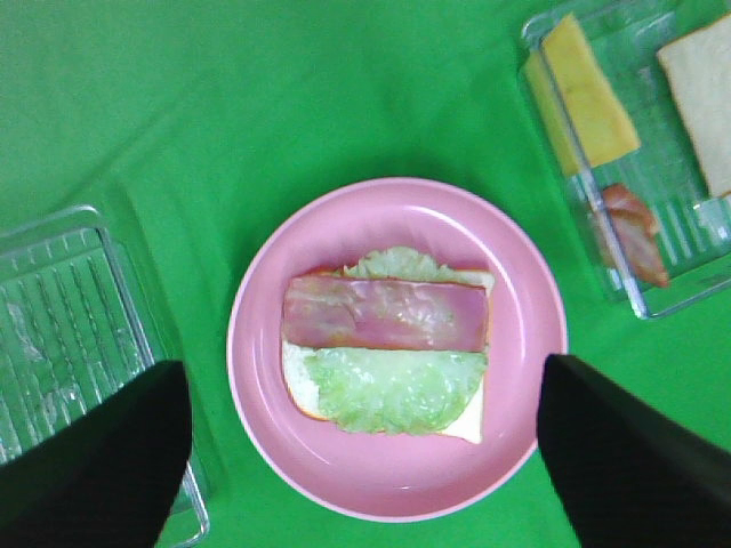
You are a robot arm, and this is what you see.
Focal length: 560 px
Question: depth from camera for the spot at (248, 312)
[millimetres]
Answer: 346 mm

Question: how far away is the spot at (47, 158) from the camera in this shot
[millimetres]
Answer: 360 mm

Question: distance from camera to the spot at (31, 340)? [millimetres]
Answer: 356 mm

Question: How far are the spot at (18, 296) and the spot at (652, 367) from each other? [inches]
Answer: 16.6 in

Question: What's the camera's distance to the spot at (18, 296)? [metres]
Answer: 0.357 m

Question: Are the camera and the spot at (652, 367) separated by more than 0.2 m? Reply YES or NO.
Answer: YES

